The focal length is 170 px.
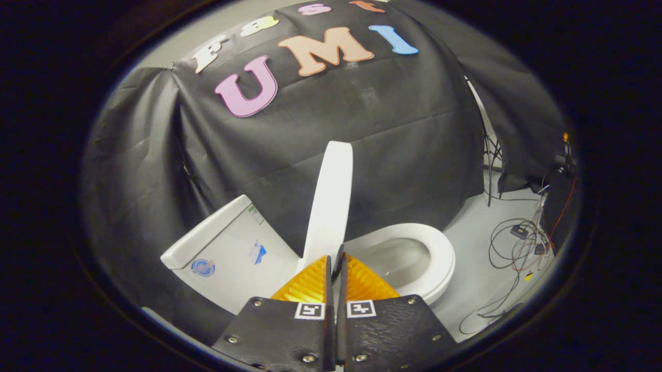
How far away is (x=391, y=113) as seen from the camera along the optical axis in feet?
1.94

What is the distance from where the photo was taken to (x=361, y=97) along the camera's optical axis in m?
0.57

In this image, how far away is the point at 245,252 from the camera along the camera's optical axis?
0.34 m

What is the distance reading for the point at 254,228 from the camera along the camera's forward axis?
16.94 inches

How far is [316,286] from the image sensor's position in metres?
0.09

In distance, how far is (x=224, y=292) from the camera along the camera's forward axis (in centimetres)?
21.6

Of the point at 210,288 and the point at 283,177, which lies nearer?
the point at 210,288

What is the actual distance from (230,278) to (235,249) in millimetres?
83

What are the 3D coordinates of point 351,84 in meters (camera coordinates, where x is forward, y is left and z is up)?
(0.544, -0.065, 0.491)

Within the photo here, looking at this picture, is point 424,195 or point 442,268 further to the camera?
point 424,195

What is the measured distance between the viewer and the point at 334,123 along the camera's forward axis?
23.91 inches

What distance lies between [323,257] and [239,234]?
1.068 ft

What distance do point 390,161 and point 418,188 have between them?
0.20m

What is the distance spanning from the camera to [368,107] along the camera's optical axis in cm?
58.3

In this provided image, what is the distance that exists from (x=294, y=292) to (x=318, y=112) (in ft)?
2.17

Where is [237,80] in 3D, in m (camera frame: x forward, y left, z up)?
(0.495, 0.436, 0.574)

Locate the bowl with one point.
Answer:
(398, 258)

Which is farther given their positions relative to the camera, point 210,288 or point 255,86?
point 255,86

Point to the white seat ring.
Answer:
(439,248)

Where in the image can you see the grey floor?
(476, 279)

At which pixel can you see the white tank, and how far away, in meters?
[227, 248], 0.297 meters

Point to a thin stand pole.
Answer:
[490, 162]

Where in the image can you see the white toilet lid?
(331, 206)
